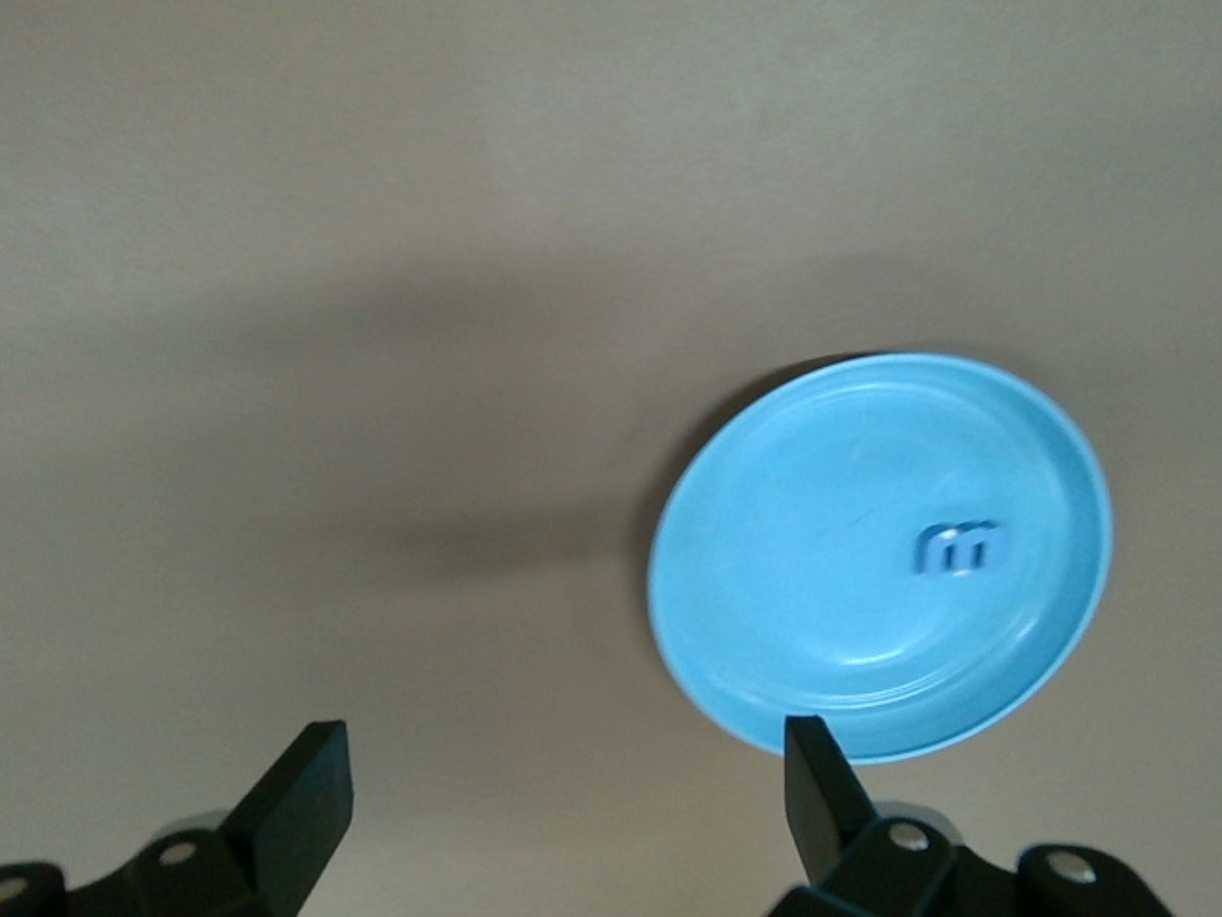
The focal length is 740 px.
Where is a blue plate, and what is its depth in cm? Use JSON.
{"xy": [881, 558], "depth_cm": 33.6}
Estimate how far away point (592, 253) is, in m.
0.293
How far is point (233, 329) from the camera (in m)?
0.300
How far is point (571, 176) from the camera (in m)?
0.283
